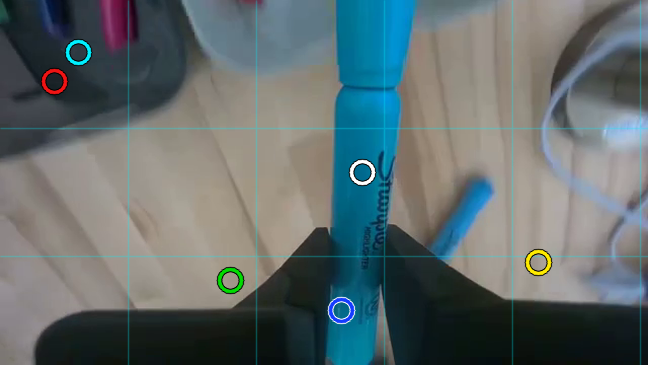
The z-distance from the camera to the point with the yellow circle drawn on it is 304 millimeters.
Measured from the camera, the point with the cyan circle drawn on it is 207 millimeters away.
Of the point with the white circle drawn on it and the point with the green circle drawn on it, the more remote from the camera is the point with the green circle drawn on it.
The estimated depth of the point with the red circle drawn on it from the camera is 214 millimeters.
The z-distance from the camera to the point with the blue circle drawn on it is 100 millimeters.
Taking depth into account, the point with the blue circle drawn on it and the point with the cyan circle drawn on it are 230 millimeters apart.
